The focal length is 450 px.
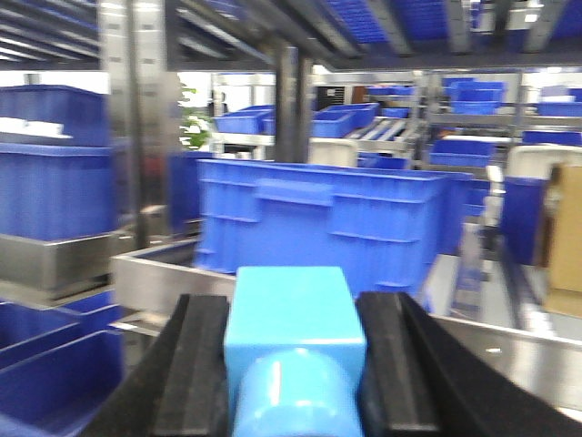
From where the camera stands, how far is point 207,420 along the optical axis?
73 millimetres

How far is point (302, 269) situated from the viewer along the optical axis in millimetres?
118

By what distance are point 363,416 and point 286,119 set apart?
1.167 metres

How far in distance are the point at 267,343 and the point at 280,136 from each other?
46.44 inches

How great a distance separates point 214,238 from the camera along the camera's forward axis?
2.026 ft

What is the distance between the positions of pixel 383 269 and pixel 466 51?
733 mm

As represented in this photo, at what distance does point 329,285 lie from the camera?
0.113m

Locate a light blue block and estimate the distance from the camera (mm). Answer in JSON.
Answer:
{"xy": [293, 319], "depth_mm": 98}

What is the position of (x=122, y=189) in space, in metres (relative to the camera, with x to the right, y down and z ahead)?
(-0.286, -0.024, 0.749)

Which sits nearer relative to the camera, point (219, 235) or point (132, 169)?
point (219, 235)

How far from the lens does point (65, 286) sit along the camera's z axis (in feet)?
2.410

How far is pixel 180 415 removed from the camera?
7.4 centimetres

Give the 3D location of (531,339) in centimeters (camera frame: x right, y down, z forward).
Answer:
(26.0, 14.8, 49.5)

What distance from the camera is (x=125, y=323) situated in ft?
2.313

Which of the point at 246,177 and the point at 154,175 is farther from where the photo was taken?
the point at 154,175

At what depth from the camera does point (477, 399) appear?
7.3cm

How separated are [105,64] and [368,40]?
0.632 m

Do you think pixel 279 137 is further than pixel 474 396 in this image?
Yes
